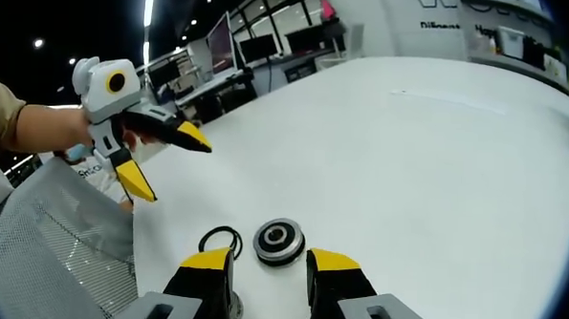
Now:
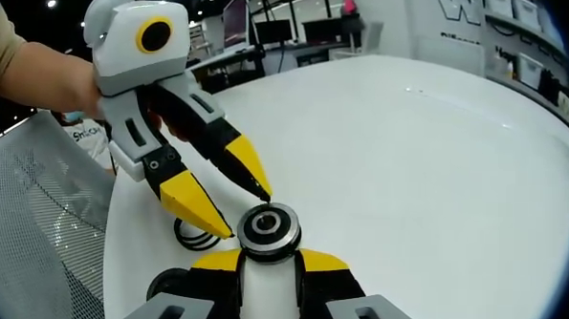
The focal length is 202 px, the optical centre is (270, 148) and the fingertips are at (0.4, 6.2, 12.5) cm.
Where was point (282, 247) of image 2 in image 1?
[292, 252]
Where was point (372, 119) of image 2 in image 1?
[360, 129]
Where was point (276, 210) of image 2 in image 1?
[282, 224]
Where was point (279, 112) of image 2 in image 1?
[273, 133]
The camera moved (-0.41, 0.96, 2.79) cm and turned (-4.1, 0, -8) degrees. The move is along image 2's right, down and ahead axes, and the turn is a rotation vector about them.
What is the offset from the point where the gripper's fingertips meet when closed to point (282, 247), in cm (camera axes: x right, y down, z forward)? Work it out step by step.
Match in image 1: (292, 252)
Lens distortion: too large to triangulate
Estimated depth ~ 11.1 cm
Right of the camera ~ 0.7 cm
Down from the camera ~ 5.9 cm
From the fingertips = (right, down, depth) - fingertips = (0.7, 5.9, 11.1) - (0.4, 6.2, 12.5) = (0.3, -0.3, -1.4) cm
Between the fingers? yes
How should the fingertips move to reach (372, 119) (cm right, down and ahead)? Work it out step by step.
Match in image 1: (360, 129)
Lens distortion: small
Corrected for the turn = (360, 129) rotated by (4.1, 0, 8) degrees = (363, 127)
Shift in x = 363 - 372 = -9 px, too small to triangulate
Estimated depth ~ 26.5 cm
Right of the camera ~ 14.7 cm
Down from the camera ~ -4.2 cm
From the fingertips = (right, down, depth) - fingertips = (14.7, -4.2, 26.5) - (0.4, 6.2, 12.5) = (14.3, -10.4, 14.0) cm
Between the fingers? no
